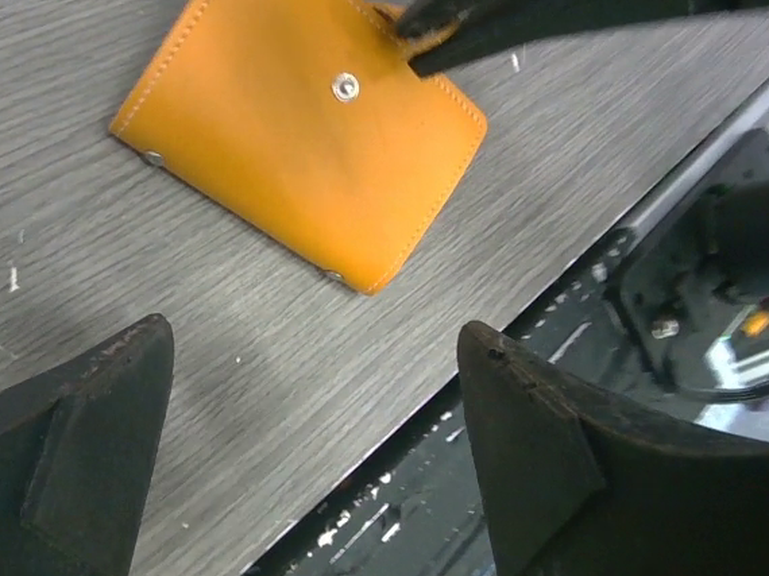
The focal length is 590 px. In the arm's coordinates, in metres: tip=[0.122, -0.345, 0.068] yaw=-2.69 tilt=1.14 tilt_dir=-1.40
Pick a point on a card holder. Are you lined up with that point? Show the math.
Card holder: pixel (282, 109)
Spot straight below the gripper: (235, 345)
Error right in the picture ≈ -0.001 m
Error up in the picture ≈ 0.069 m
Picture right, in the arm's axes = (cos(yaw), sin(yaw)) = (cos(-2.69), sin(-2.69)) = (-0.900, -0.436)
Picture up, in the arm's axes = (-sin(yaw), cos(yaw)) = (0.436, -0.900)
Move = error right * picture right + error up * picture up = -0.001 * (-0.900, -0.436) + 0.069 * (0.436, -0.900) = (0.031, -0.062) m
Goal = tip + move = (0.122, -0.345) + (0.031, -0.062) = (0.153, -0.407) m
Distance to move = sqrt(0.031^2 + (-0.062)^2) = 0.069 m
Lined up (within 0.02 m)? 0.069 >= 0.02, so no
